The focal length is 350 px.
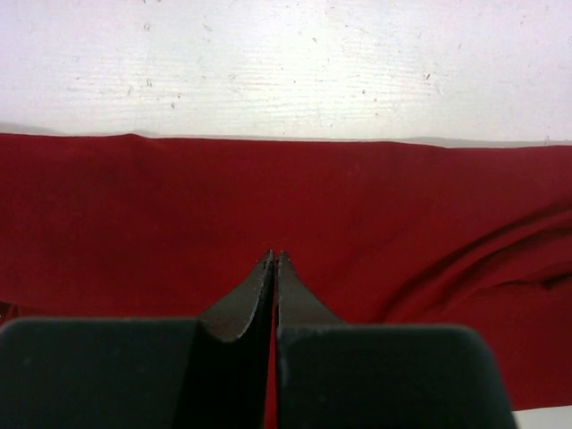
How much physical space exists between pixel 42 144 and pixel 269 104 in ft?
0.435

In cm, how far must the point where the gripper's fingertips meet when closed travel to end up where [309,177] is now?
8.4

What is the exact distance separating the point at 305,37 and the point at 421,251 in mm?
155

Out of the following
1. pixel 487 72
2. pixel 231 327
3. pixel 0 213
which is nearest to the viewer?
pixel 231 327

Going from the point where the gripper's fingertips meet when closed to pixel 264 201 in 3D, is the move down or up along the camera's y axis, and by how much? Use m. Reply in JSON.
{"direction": "up", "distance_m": 0.034}

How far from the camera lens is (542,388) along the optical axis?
11.26 inches

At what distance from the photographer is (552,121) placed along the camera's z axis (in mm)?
240

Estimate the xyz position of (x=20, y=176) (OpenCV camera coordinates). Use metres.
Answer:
(-0.155, -0.023, 0.196)

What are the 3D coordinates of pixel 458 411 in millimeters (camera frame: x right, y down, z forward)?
(14, 17, 29)

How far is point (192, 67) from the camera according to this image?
206 millimetres

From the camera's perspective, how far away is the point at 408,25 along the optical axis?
8.43 inches

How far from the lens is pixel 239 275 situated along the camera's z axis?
0.219 m

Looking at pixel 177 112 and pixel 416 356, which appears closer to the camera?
pixel 416 356

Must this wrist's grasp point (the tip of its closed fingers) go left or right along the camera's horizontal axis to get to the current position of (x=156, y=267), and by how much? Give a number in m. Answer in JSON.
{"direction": "left", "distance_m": 0.075}

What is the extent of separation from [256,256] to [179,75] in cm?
11.8

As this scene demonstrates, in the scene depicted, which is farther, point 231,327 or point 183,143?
point 183,143

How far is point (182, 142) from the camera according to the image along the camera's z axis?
208 mm

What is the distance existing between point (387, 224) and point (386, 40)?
115mm

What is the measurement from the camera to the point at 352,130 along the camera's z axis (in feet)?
0.740

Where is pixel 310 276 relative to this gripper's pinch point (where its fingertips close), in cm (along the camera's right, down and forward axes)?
(2.1, 1.5, 8.2)

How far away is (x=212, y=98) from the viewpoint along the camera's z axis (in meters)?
0.211

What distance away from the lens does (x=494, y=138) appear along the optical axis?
9.37 inches

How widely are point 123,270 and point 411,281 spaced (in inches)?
7.47

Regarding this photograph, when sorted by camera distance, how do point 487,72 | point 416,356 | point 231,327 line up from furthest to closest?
point 487,72, point 231,327, point 416,356

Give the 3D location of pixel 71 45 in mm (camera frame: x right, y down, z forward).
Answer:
(-125, -98, 196)

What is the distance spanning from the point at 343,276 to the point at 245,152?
0.105 meters
